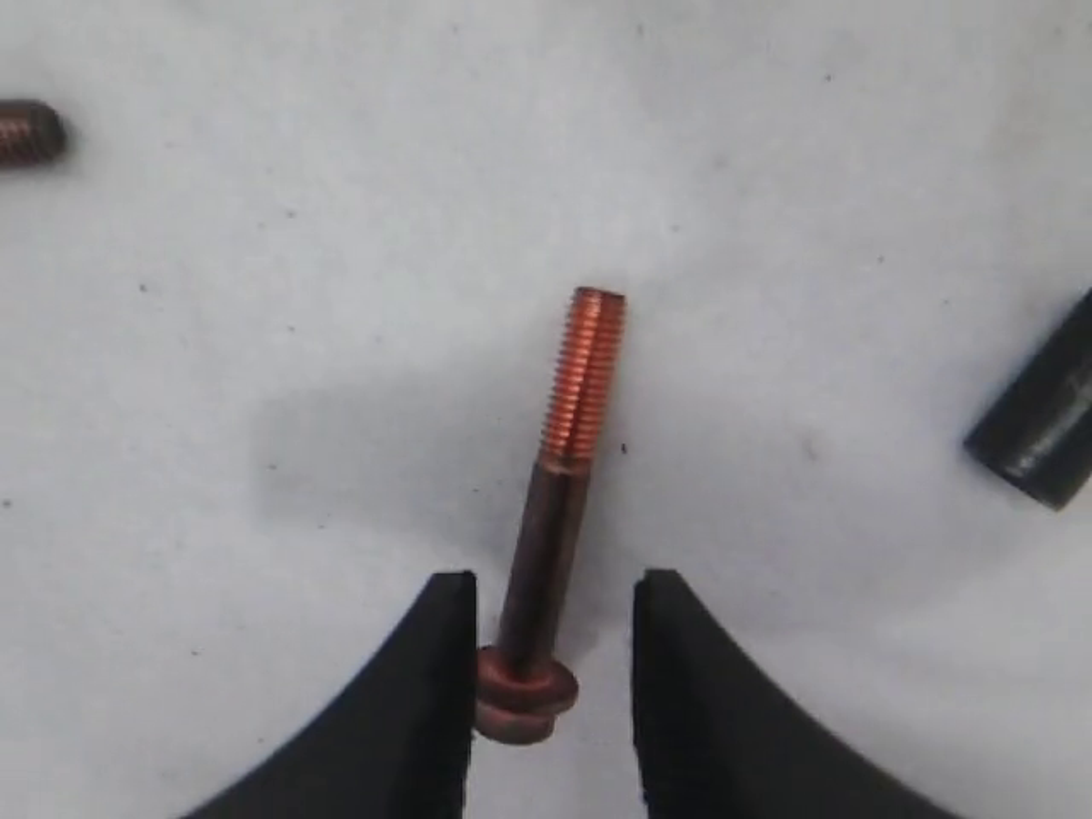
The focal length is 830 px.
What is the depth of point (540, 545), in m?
0.137
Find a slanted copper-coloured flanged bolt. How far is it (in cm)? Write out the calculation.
Location: (524, 686)
Endpoints: (519, 743), (576, 289)
Apparent size = √((576 - 519)² + (743 - 289)²) = 458 px
Real size ≈ 7.5 cm
Depth = focal length × real size / apparent size = 830 × 7.5 / 458 = 13.6 cm
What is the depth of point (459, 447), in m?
0.148
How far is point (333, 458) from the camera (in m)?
0.147
